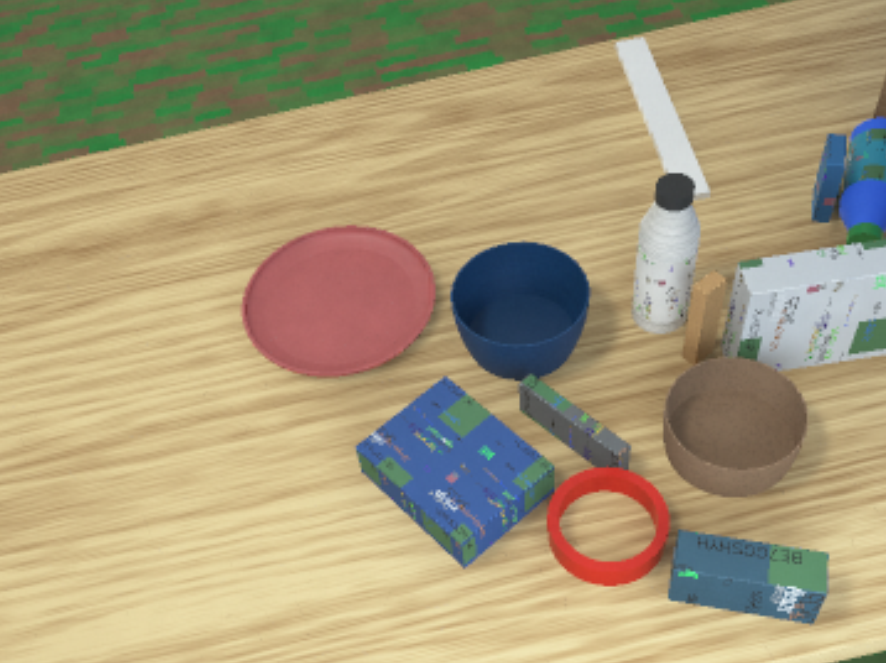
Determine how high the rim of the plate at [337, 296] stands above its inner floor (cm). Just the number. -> 1
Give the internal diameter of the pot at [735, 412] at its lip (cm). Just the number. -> 11
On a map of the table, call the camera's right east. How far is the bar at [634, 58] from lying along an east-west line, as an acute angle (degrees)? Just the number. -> 81
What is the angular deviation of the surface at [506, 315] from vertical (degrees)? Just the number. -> 90
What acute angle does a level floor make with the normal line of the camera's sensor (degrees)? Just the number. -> 51
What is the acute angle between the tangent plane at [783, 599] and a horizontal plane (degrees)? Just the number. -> 89
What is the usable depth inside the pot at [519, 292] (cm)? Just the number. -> 6
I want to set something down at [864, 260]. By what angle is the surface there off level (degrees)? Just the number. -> 0
